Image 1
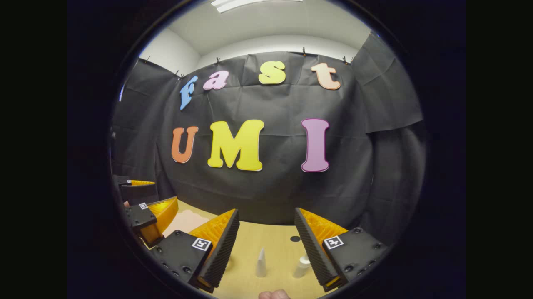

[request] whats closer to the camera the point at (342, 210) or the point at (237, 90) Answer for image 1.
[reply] The point at (342, 210)
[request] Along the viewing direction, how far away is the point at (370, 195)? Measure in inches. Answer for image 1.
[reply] 27.9 in
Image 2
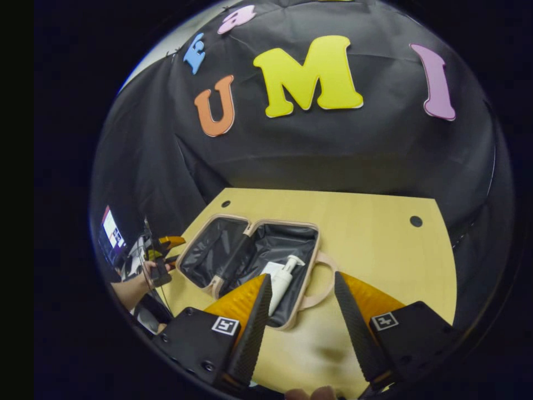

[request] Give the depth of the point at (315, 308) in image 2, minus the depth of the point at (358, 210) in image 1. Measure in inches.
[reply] -13.6 in
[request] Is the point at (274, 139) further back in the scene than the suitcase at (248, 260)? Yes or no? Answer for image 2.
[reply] Yes
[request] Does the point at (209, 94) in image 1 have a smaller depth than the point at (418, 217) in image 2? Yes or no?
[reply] No
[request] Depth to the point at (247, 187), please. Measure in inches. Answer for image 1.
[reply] 32.4 in
